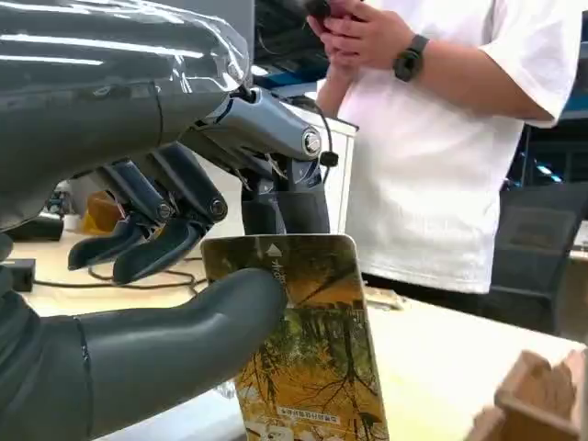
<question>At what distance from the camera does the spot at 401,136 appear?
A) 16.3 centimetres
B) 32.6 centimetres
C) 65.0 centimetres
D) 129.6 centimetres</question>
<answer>C) 65.0 centimetres</answer>
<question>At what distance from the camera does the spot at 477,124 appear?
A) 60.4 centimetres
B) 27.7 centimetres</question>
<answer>A) 60.4 centimetres</answer>
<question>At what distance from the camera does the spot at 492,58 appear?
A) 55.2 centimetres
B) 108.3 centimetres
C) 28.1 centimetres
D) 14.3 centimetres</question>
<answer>A) 55.2 centimetres</answer>
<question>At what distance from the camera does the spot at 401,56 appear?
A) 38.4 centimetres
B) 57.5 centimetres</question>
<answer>B) 57.5 centimetres</answer>
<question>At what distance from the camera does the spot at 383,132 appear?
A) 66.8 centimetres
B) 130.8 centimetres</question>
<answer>A) 66.8 centimetres</answer>
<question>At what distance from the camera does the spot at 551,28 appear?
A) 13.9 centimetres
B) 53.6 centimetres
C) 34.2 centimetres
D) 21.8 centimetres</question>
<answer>B) 53.6 centimetres</answer>
